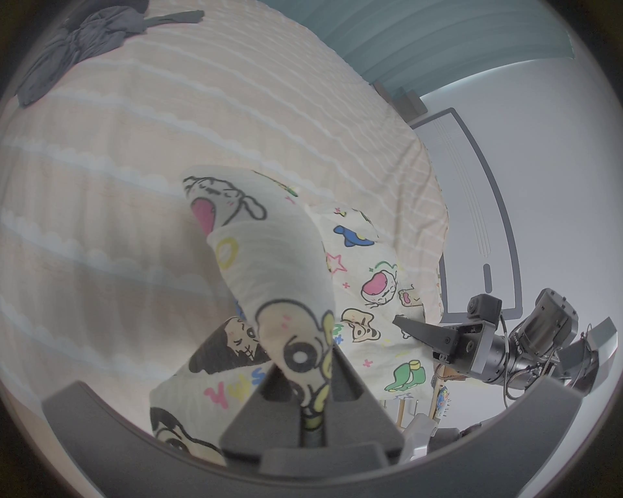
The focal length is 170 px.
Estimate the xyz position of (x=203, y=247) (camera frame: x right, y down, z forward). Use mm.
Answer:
(-94, -1, 133)

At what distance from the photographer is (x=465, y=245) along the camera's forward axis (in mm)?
741

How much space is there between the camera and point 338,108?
361 millimetres

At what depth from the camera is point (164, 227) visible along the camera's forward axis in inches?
4.45

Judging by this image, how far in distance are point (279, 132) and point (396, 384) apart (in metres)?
0.339

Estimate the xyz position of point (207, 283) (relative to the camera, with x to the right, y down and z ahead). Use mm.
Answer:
(-90, 30, 130)

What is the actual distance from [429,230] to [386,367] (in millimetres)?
637

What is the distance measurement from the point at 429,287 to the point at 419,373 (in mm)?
582

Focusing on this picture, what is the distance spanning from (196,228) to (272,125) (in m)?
0.185

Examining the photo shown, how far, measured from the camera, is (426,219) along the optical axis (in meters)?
0.584

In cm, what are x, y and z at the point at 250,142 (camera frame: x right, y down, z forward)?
(-7.6, -13.1, 18.0)

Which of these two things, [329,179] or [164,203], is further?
[329,179]

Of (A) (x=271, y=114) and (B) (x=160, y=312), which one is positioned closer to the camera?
(B) (x=160, y=312)

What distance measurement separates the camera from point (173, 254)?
114mm

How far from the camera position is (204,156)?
14.2 centimetres

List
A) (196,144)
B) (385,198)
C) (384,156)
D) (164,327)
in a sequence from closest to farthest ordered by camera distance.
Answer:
(164,327)
(196,144)
(385,198)
(384,156)

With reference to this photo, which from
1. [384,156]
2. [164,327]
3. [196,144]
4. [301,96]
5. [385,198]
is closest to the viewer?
[164,327]

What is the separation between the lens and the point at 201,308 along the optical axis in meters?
0.122

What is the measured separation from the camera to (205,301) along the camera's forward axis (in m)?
0.125

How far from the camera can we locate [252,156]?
0.180 m

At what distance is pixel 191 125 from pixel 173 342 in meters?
0.214

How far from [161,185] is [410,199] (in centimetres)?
69.2
